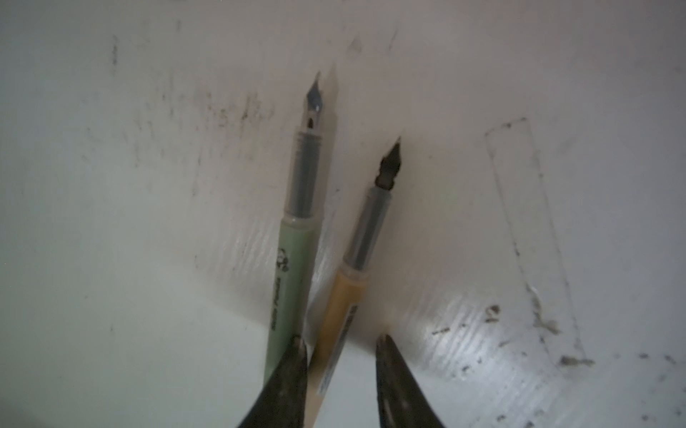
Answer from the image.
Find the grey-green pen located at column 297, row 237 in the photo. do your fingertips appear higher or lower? lower
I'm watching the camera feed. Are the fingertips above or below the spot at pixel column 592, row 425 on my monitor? above
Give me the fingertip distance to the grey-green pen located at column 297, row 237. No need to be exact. approx 0.05 m
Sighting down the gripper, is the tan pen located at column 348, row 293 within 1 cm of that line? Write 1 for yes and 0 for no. 0
